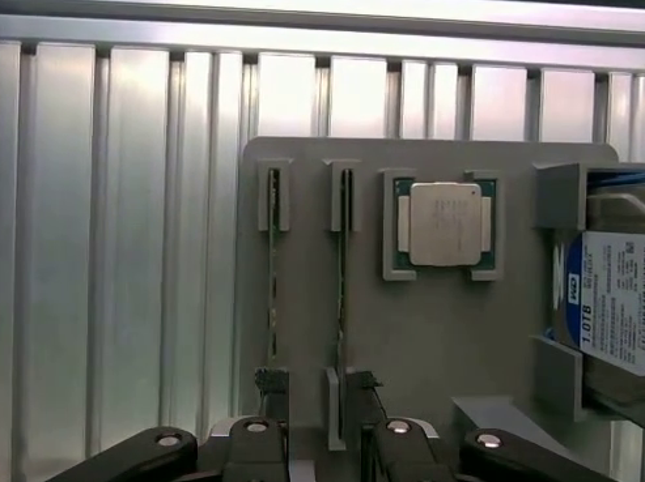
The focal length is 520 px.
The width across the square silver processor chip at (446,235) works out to 3.7 cm.
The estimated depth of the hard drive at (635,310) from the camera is 21.4 cm.
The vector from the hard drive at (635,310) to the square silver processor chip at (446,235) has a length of 8.8 cm.
